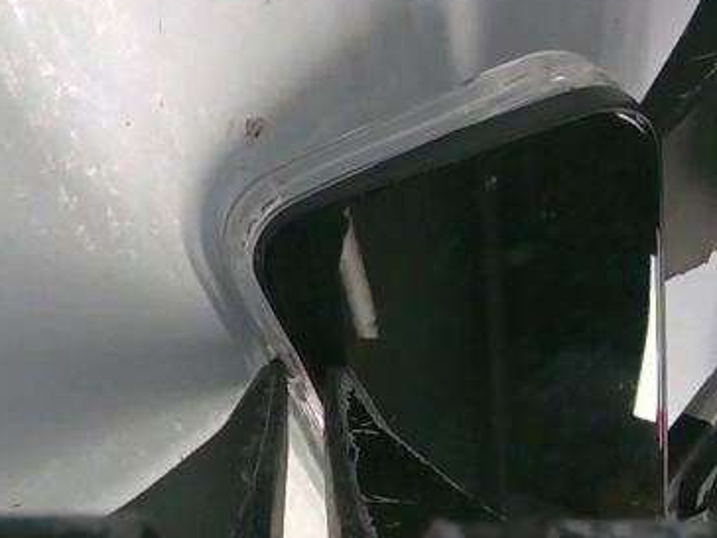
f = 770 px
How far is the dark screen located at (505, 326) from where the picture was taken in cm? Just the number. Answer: 15
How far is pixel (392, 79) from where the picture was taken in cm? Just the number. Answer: 16
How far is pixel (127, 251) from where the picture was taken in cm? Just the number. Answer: 12
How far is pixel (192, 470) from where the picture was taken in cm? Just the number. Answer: 9
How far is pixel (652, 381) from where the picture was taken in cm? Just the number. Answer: 17
